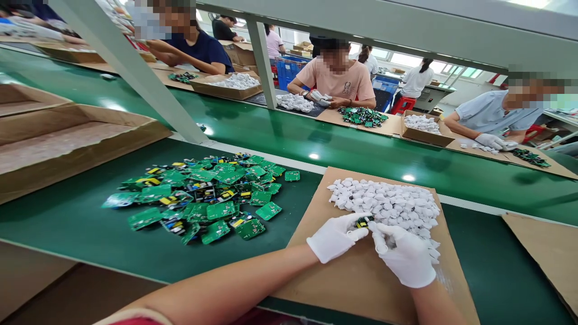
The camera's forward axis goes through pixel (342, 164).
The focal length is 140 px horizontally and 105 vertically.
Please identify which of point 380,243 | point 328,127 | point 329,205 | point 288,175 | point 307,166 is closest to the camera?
point 380,243

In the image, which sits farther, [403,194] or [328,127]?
[328,127]

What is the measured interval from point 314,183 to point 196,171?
10.82 inches

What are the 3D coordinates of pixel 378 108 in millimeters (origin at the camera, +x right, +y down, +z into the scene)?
(721, -1488, 2828)

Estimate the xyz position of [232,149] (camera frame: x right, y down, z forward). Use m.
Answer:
(-0.363, -0.065, 0.460)

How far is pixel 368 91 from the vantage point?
979 millimetres

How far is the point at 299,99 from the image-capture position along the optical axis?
771 millimetres

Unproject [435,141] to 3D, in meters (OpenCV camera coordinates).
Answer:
(0.498, -0.160, 0.756)

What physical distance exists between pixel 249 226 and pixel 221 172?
186 mm

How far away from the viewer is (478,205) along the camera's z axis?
464 mm

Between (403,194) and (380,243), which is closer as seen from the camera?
(380,243)

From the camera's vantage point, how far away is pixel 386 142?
0.842 meters

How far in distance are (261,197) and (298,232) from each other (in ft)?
0.455

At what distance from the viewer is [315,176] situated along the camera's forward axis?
0.443m

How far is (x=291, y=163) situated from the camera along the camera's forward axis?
0.464 meters

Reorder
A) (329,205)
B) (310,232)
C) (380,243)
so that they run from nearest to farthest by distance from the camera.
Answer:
1. (380,243)
2. (310,232)
3. (329,205)

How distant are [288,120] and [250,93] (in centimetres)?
29.6

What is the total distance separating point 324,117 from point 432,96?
10.948 ft

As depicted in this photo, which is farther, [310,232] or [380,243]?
[310,232]

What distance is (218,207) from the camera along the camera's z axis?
0.300 m

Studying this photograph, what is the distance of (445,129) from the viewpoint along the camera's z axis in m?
0.843

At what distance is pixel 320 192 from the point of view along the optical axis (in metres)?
0.399

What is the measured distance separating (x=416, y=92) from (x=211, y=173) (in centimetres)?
326.6
